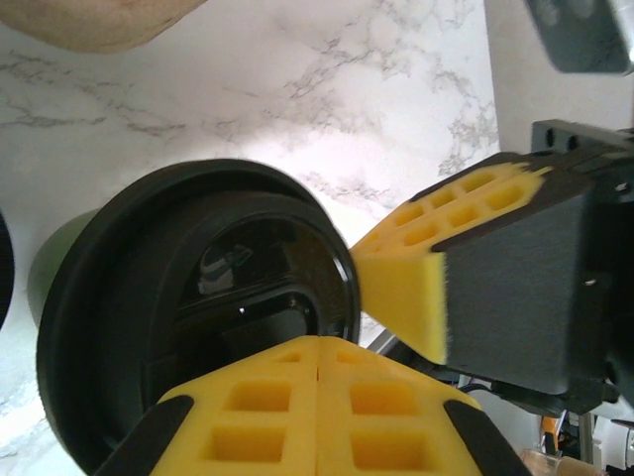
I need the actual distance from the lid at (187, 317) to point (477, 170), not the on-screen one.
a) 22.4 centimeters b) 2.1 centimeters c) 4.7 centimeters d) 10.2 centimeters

d

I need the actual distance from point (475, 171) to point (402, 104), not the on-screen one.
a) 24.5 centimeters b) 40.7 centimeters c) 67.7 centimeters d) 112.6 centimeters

a

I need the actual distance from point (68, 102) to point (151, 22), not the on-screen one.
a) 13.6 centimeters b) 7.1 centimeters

b

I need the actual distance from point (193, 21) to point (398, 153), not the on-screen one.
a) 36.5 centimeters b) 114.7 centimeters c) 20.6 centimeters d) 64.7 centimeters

c

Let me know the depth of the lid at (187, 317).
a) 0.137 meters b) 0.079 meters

b

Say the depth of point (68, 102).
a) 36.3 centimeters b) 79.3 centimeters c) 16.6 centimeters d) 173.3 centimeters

c

